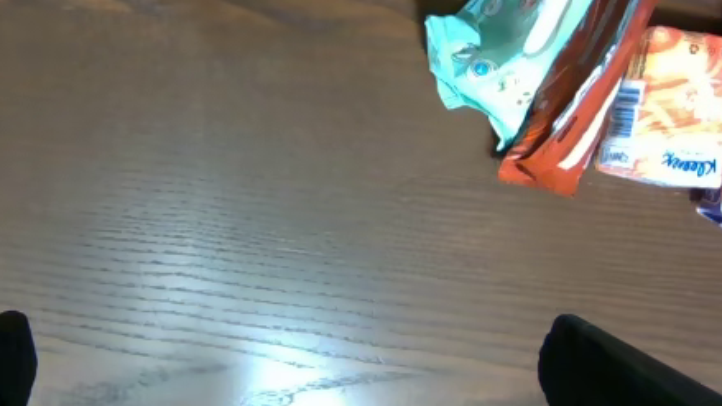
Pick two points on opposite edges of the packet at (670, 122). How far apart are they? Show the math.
Physical size ~ 7.2 cm
Endpoints: (655, 184), (694, 34)
Apparent size = sqrt((694 - 655)**2 + (184 - 34)**2) = 155 px
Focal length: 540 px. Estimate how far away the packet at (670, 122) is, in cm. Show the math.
Depth = focal length * physical size / apparent size = 540 * 7.2 / 155 = 25.1 cm
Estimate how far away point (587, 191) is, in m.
0.287
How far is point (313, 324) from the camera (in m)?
0.289
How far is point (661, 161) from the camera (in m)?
0.255
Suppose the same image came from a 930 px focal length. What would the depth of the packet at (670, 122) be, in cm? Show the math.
Depth = focal length * physical size / apparent size = 930 * 7.2 / 155 = 43.2 cm
